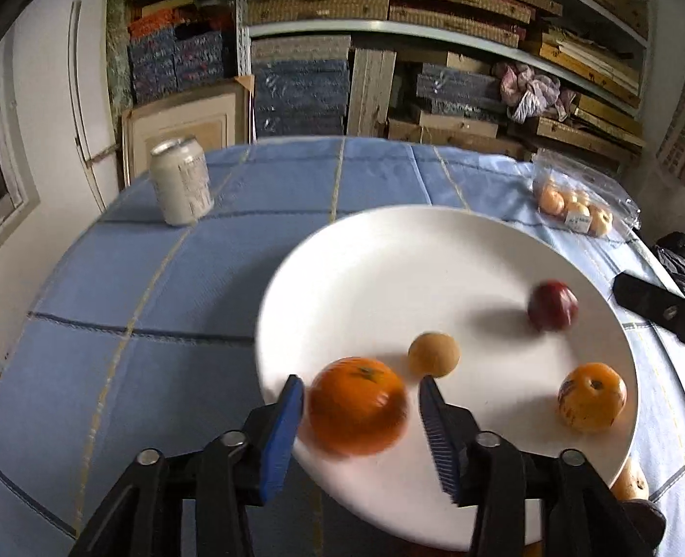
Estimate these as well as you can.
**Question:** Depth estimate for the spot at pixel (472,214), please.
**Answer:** 25.3 centimetres

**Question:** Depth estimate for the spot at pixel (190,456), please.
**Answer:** 6.8 centimetres

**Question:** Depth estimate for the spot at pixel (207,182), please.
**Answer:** 30.1 centimetres

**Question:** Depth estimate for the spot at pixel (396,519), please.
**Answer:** 8.6 centimetres

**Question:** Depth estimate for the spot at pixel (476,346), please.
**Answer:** 18.1 centimetres

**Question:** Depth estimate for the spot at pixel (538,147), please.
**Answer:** 102.1 centimetres

